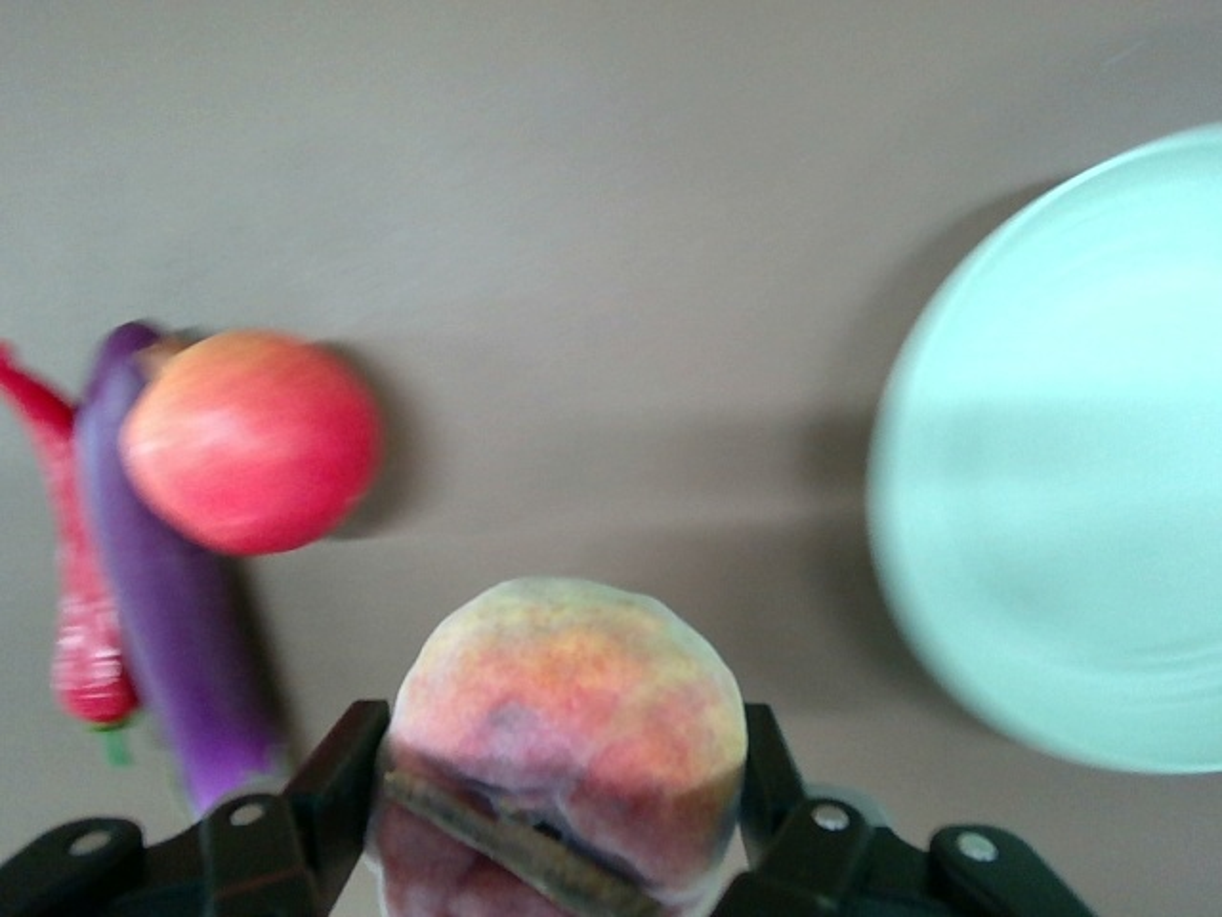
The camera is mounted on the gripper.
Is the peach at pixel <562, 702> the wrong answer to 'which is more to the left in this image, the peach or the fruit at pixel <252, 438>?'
yes

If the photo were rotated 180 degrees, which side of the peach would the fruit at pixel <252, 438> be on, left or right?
right

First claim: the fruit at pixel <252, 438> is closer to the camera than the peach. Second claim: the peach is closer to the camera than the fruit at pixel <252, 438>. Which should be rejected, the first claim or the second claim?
the first claim

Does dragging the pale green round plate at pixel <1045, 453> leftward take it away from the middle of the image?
no

